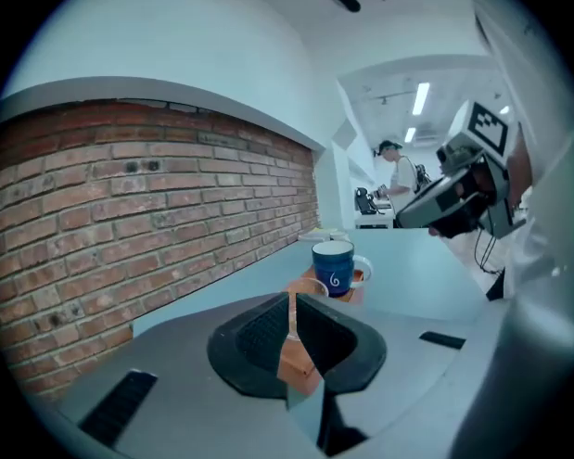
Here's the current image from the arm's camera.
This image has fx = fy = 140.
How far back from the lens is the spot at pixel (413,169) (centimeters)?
approximately 105.8 cm

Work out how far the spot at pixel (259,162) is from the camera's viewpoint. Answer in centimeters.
approximately 65.1 cm

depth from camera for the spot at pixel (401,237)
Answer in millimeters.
approximately 619 mm

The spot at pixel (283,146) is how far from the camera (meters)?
approximately 0.790 m

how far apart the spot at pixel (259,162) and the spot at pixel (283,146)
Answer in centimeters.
approximately 25.4 cm

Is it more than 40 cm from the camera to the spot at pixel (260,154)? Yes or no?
yes

